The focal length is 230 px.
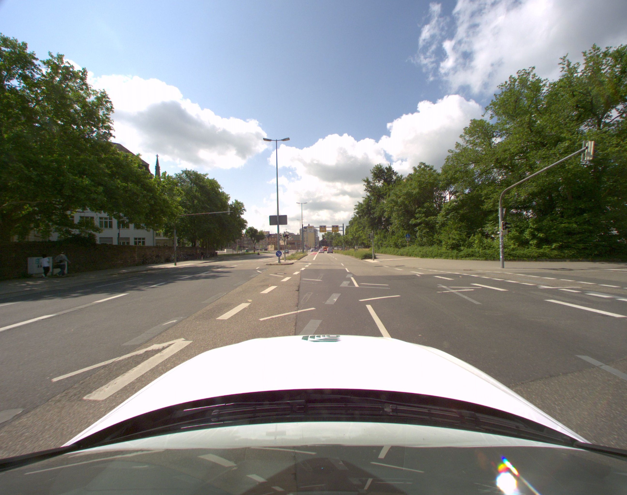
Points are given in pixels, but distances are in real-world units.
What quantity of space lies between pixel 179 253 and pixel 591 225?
45742mm

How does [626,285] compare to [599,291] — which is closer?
[599,291]

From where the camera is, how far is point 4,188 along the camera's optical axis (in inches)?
570

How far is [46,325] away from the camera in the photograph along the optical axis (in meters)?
5.01

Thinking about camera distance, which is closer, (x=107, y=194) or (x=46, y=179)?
(x=46, y=179)

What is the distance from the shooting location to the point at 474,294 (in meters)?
7.15

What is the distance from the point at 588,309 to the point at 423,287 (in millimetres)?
4052

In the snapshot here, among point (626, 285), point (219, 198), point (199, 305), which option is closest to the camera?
point (199, 305)

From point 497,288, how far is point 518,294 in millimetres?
892

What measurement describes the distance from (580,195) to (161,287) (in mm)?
32933

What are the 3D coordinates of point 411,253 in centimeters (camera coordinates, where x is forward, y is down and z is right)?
(3022, 90, 1204)

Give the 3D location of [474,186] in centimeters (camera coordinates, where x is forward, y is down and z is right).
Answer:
(3041, -761, 2034)

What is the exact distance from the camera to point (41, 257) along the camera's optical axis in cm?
1549

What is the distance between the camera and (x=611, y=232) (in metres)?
20.8

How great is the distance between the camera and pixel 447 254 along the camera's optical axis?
23675 mm

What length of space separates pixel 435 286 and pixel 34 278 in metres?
23.7

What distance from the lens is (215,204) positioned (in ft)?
148

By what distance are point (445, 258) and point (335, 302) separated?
21.2m

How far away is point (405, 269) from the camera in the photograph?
15.6m

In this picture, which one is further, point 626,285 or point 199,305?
point 626,285

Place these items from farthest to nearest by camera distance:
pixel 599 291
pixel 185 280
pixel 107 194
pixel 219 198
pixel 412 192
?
pixel 219 198 > pixel 412 192 > pixel 107 194 > pixel 185 280 > pixel 599 291

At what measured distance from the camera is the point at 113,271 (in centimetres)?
2027

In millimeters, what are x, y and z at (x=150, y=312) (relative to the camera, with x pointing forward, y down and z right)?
(5845, 1639, -4177)
